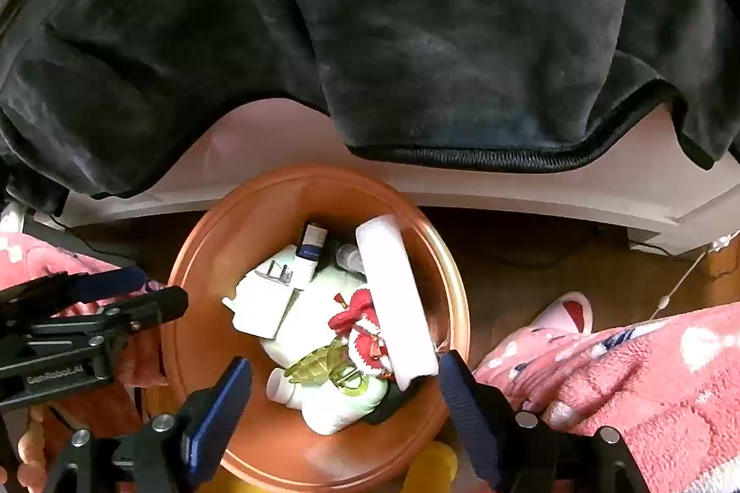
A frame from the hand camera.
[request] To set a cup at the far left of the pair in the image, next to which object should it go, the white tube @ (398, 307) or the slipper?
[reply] The white tube
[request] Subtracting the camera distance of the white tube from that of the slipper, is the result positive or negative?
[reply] Positive
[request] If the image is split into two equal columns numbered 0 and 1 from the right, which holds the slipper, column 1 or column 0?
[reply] Column 0
